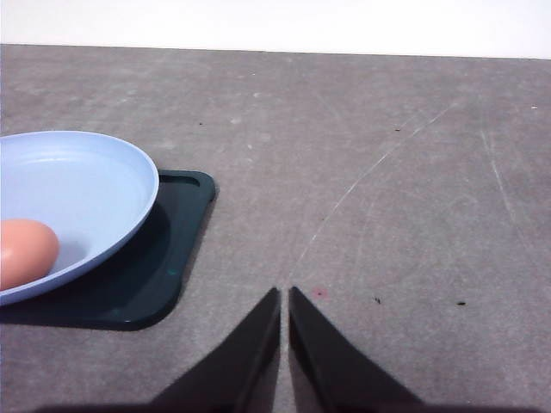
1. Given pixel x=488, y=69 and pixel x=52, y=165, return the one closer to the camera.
When pixel x=488, y=69 and pixel x=52, y=165 are compared by distance to the camera, the closer is pixel x=52, y=165.
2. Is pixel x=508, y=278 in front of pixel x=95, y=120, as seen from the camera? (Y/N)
Y
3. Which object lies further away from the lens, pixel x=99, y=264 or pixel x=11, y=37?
In this photo, of pixel x=99, y=264 and pixel x=11, y=37, the more distant one is pixel x=11, y=37.
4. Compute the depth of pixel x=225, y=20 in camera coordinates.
The z-distance from the camera to pixel x=225, y=20 is 66.0 cm.
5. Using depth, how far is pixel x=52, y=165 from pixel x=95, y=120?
The actual distance between pixel x=52, y=165 and pixel x=95, y=120 is close to 12.4 cm.
